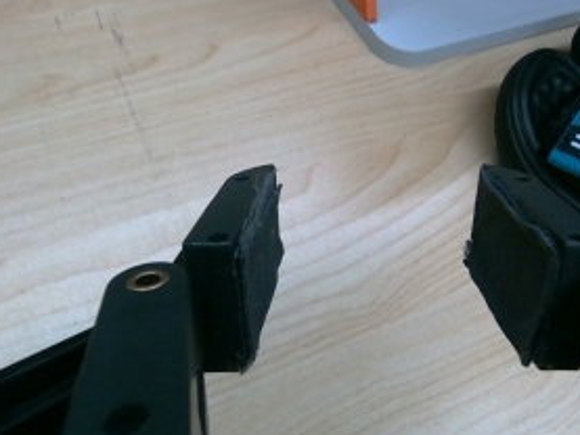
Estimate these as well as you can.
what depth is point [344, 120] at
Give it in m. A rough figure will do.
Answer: around 0.24 meters
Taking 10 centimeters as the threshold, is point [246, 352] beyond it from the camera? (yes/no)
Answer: no
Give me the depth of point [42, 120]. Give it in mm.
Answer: around 227 millimeters
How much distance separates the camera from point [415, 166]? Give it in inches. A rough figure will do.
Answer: around 9 inches
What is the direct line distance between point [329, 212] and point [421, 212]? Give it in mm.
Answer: around 46 millimeters
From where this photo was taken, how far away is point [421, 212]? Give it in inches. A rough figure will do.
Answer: around 9 inches
